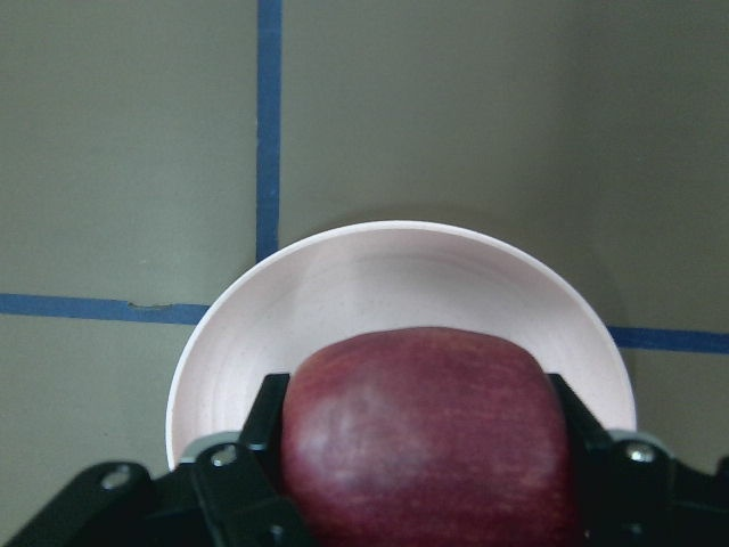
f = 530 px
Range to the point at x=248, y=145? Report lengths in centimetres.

22.7cm

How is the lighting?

Dim and fairly even

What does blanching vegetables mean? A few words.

Briefly boiling, then chilling them

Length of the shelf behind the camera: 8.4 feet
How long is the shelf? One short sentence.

The shelf is 8.4 feet long.

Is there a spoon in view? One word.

No

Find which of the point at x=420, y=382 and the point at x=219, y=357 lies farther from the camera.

The point at x=219, y=357

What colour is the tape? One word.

Blue

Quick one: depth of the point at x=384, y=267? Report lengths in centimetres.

22.4cm

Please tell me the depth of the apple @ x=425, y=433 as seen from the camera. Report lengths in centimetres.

11.3cm

